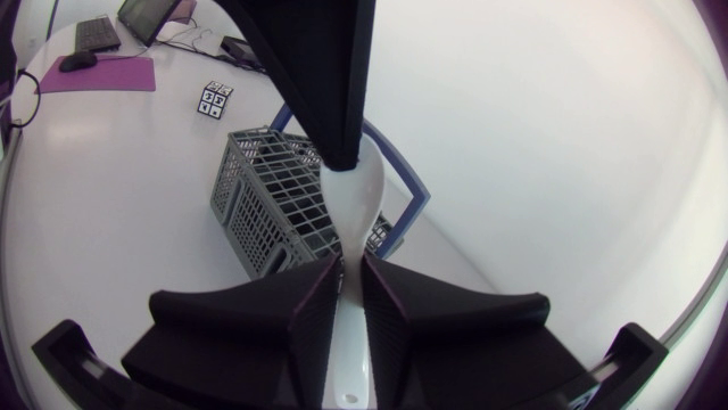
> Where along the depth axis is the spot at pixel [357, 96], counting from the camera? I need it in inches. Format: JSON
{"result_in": 3.4}
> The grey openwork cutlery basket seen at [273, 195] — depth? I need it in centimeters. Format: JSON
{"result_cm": 25.7}
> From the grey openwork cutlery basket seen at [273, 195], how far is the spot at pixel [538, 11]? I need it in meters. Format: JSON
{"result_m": 0.818}
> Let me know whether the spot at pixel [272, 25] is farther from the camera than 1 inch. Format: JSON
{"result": true}
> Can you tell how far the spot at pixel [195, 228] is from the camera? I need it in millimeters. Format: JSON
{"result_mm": 295}
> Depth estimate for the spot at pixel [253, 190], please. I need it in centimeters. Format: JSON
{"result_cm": 26.6}
